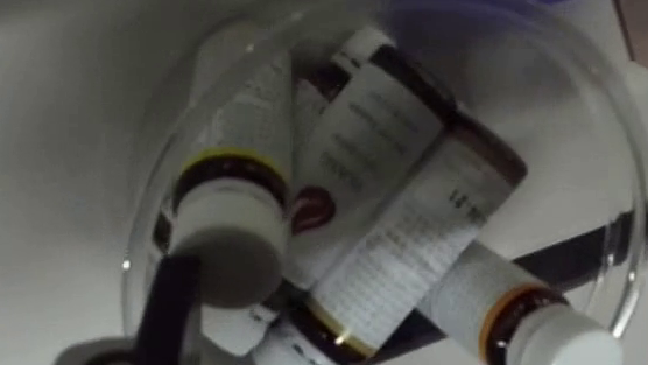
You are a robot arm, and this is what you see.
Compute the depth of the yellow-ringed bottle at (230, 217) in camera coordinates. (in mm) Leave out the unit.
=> 157
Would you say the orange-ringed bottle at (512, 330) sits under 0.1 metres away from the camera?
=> no
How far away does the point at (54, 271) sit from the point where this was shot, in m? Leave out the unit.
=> 0.226
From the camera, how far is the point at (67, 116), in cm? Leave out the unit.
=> 21.4
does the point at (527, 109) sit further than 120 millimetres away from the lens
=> yes
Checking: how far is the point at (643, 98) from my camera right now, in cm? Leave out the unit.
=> 27.8
